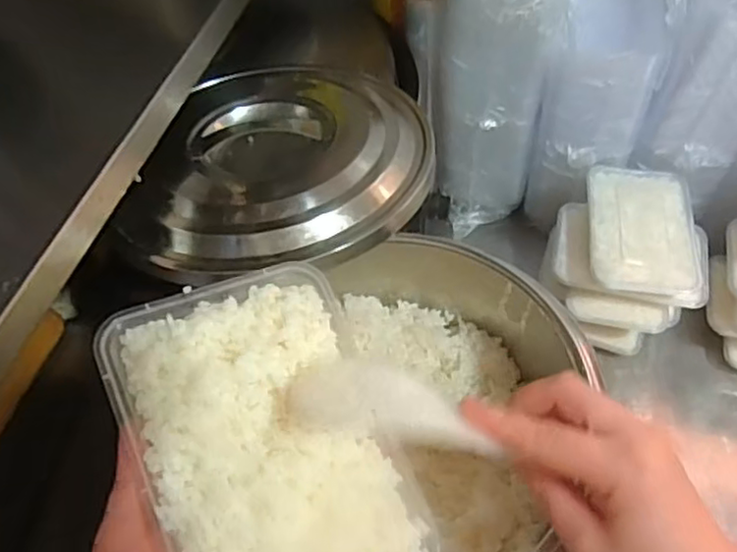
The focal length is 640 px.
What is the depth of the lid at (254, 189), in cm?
50.6
